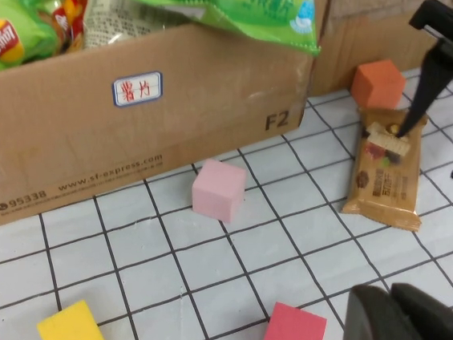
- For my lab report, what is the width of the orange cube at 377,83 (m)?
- 0.052 m
